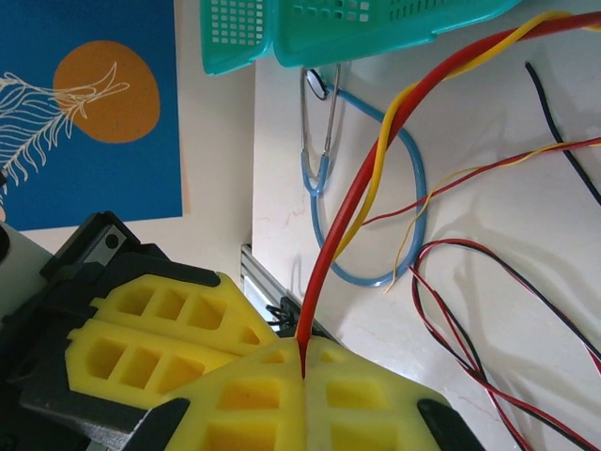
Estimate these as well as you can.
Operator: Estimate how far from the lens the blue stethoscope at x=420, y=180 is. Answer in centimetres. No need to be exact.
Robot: Roughly 34 centimetres.
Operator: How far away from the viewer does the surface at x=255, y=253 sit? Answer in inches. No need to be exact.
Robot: Roughly 30 inches.
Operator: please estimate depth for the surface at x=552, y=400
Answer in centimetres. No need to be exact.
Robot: Roughly 26 centimetres.
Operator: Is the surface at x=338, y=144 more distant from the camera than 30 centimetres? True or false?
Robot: True.
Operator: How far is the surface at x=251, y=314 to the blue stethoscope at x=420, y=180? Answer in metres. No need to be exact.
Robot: Roughly 0.27 metres.
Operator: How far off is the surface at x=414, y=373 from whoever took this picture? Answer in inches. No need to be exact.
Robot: Roughly 15 inches.
